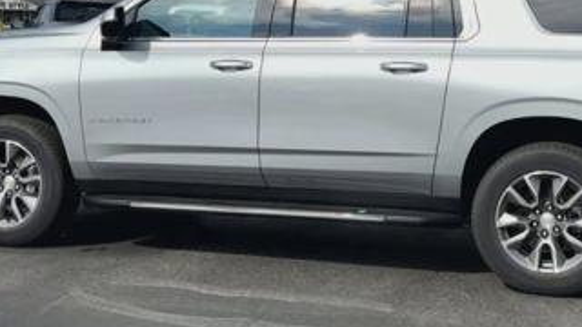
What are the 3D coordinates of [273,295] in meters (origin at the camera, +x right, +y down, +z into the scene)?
(-0.09, 0.71, 5.48)

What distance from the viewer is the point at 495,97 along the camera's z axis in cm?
523

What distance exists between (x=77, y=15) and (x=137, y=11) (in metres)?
13.7

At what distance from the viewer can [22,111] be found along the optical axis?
21.1 feet

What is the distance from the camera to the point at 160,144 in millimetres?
5915

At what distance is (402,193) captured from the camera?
18.1 feet

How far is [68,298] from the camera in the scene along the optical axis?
5450 millimetres

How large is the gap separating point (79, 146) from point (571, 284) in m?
2.98

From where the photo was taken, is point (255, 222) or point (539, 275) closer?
point (539, 275)

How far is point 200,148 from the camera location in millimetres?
5836

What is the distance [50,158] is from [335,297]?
2.01 m

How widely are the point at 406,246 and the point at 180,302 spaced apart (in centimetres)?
183

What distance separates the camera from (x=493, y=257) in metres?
5.37

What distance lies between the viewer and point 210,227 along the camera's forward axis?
281 inches

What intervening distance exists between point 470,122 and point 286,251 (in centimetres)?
170

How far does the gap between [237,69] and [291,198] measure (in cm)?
80

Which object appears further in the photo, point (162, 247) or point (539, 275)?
point (162, 247)

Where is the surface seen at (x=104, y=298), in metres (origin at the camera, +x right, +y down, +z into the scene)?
(-0.98, 0.72, 5.45)

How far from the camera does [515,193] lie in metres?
5.30

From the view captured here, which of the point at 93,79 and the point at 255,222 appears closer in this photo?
the point at 93,79

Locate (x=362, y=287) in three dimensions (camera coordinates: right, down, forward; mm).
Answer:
(401, 693, 5617)
